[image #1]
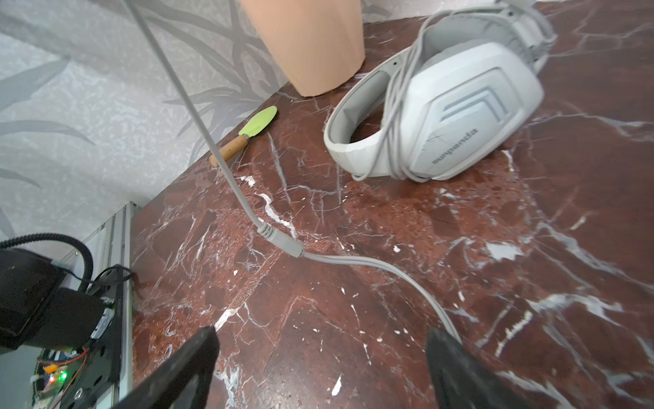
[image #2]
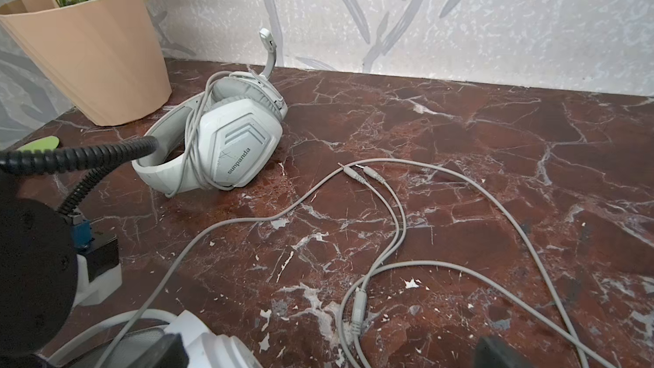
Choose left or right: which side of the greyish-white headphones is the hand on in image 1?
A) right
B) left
B
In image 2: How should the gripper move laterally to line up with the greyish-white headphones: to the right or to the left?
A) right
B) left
B
